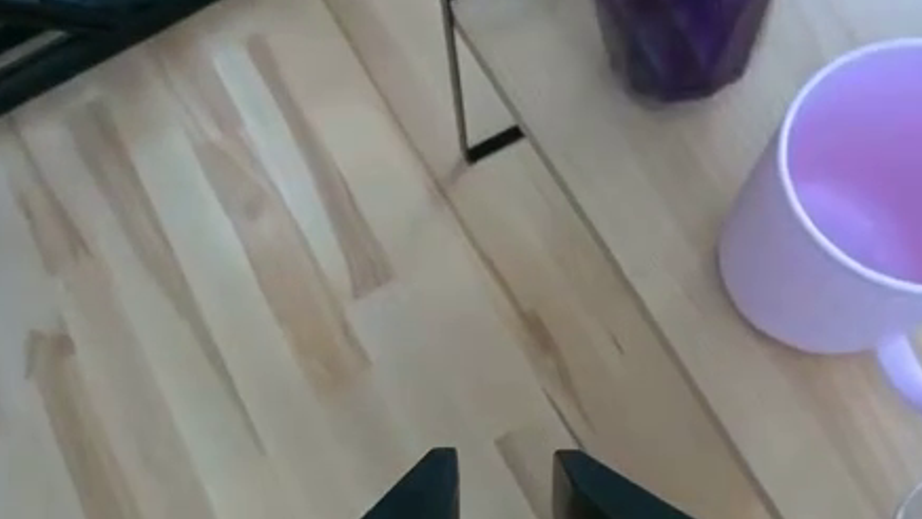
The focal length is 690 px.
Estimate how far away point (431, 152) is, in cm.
49.1
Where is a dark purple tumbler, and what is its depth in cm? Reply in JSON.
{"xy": [678, 26], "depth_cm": 26.1}
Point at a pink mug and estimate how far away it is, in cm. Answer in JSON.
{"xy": [908, 203], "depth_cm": 25.8}
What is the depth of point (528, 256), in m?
0.465
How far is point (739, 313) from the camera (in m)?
0.292
